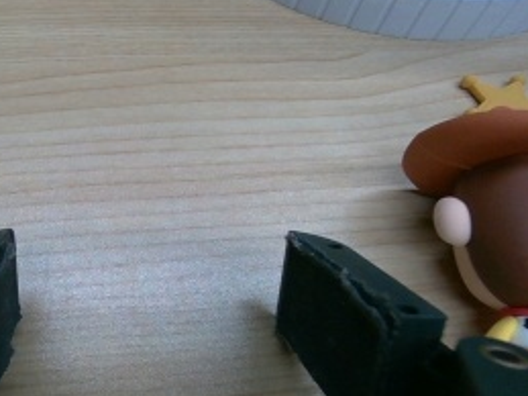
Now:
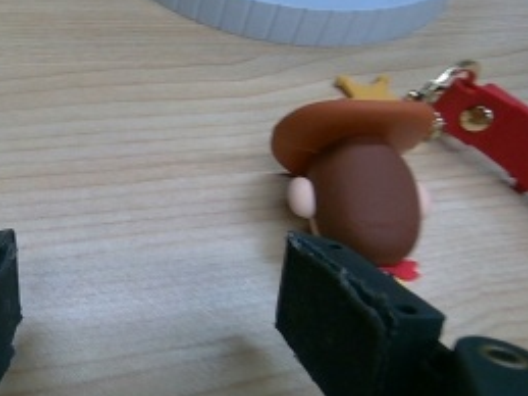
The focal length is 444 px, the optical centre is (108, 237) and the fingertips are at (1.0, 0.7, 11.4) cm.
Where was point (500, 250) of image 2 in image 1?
out of view
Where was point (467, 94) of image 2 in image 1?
out of view
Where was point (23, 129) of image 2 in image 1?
[112, 129]
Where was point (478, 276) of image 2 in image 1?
out of view
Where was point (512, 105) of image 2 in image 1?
out of view
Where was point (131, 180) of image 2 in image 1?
[233, 191]
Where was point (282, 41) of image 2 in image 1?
[395, 34]
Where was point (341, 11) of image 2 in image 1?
out of view
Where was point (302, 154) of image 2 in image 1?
[448, 170]
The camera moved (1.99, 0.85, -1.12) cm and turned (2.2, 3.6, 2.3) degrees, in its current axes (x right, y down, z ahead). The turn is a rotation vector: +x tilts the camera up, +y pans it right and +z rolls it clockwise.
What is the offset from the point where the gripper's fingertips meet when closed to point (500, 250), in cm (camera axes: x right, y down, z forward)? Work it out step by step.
In image 1: out of view, so can't triangulate
Depth ~ 13.0 cm
Right of the camera = (x - centre x) * depth / focal length = (500 - 108) * 13.0 / 444 = 11.5 cm
Down from the camera = (y - centre y) * depth / focal length = (250 - 237) * 13.0 / 444 = 0.4 cm
From the fingertips = (right, down, depth) - fingertips = (11.5, 0.4, 13.0) - (1.0, 0.7, 11.4) = (10.5, -0.3, 1.6) cm
Would closing now pinch that exact spot? no
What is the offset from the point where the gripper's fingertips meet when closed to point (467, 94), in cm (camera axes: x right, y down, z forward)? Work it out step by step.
In image 1: out of view, so can't triangulate
Depth ~ 14.0 cm
Right of the camera ~ 11.5 cm
Down from the camera ~ -4.5 cm
From the fingertips = (right, down, depth) - fingertips = (11.5, -4.5, 14.0) - (1.0, 0.7, 11.4) = (10.5, -5.2, 2.6) cm
Would closing now pinch that exact spot? no
